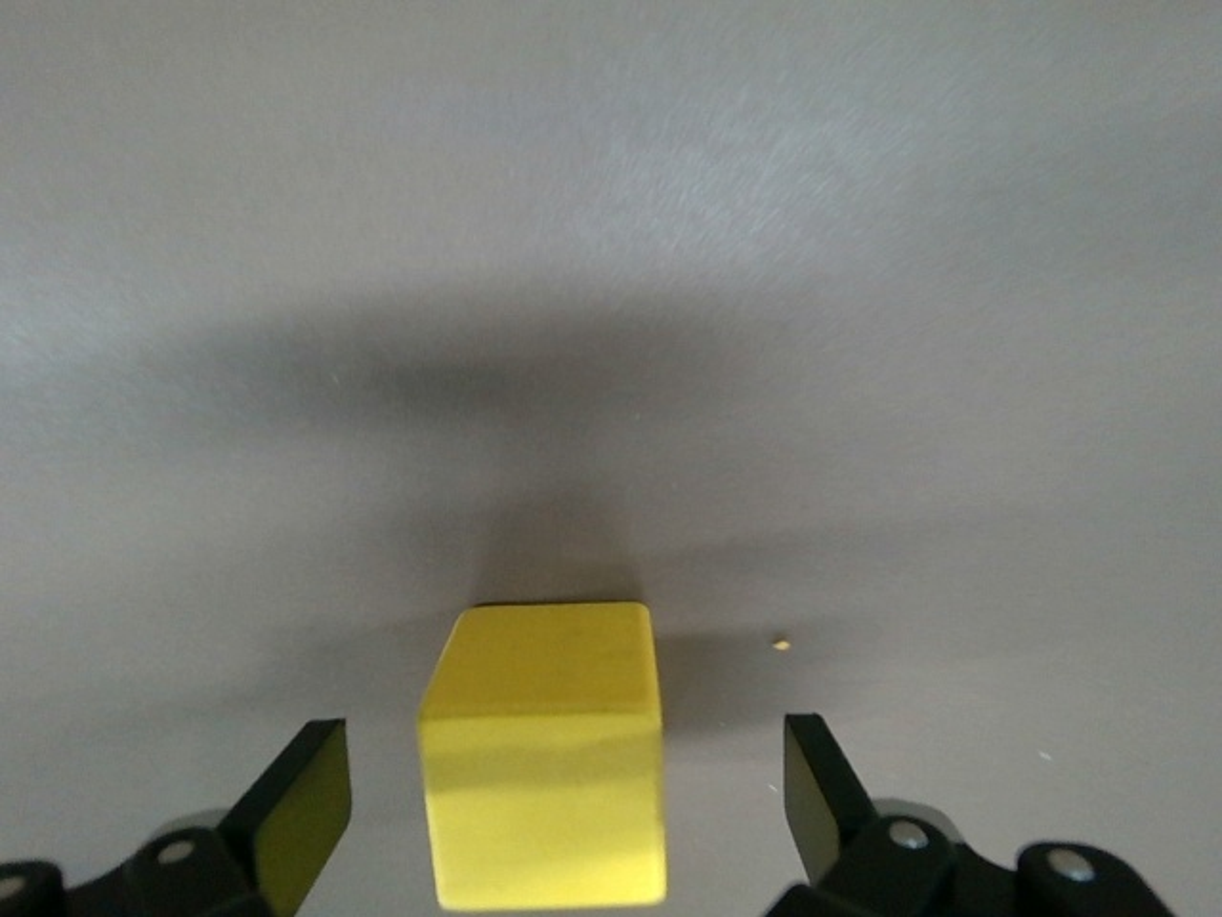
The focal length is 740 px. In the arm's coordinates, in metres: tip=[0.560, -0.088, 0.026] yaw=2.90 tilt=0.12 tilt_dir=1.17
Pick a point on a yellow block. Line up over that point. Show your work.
Yellow block: at (548, 776)
Going straight down, the gripper lands at: (566, 730)
Gap right in the image ≈ -0.003 m
Gap up in the image ≈ -0.002 m
Image right, in the arm's axes = (cos(yaw), sin(yaw)) = (cos(2.90), sin(2.90)) = (-0.971, 0.239)
Image up, in the arm's axes = (-sin(yaw), cos(yaw)) = (-0.239, -0.971)
Move = gap right · image right + gap up · image up = -0.003 · (-0.971, 0.239) + (-0.002) · (-0.239, -0.971) = (0.003, 0.001) m
Target = tip + move = (0.560, -0.088) + (0.003, 0.001) = (0.563, -0.087) m
Distance to move = √(0.003² + 0.001²) = 0.003 m
Lined up to begin with (within 0.02 m)? 0.003 < 0.02, so yes
